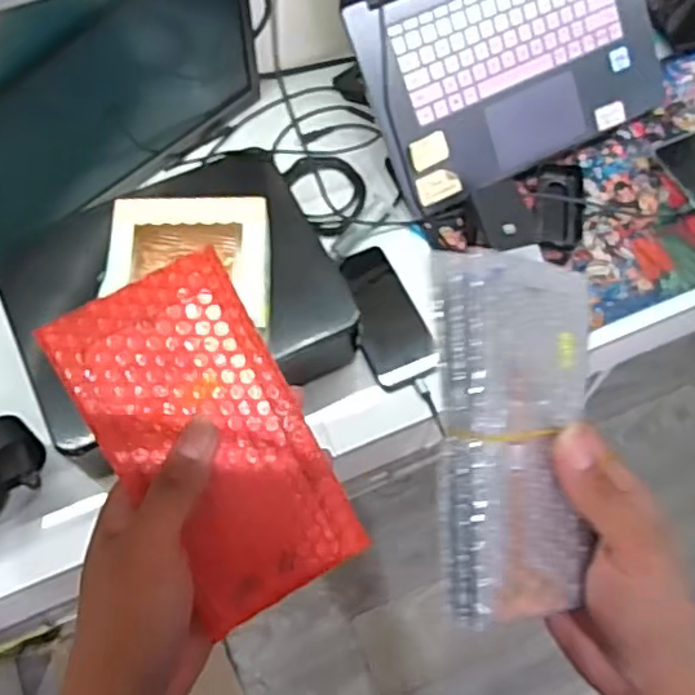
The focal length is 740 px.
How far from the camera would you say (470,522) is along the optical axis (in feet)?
1.08

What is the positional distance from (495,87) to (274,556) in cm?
62.4

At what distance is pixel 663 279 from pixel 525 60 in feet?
0.93

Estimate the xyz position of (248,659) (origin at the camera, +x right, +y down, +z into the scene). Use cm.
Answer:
(-17.7, 55.8, 132.8)

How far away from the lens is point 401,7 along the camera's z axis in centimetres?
75.1

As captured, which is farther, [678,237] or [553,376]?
[678,237]

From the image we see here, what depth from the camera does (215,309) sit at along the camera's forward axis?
0.36 m

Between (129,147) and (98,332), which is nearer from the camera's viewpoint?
(98,332)

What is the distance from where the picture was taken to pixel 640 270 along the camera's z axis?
801 mm

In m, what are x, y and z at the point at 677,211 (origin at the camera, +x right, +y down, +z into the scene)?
(0.369, -0.152, 0.829)

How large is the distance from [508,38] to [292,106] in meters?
0.26

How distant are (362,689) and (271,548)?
1.08 m

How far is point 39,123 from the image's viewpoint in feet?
2.44

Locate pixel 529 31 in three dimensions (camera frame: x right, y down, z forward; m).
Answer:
(0.197, -0.343, 0.807)

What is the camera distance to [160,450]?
1.161ft

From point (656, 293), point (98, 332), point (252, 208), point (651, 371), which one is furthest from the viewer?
point (651, 371)

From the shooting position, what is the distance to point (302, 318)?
72.5cm

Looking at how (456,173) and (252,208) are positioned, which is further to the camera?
(456,173)

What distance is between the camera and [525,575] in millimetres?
337

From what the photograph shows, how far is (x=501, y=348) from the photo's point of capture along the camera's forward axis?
338mm

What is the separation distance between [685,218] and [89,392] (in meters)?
0.71

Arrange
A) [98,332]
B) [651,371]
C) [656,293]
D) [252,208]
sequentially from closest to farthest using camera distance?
[98,332], [252,208], [656,293], [651,371]

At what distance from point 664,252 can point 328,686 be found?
951 millimetres
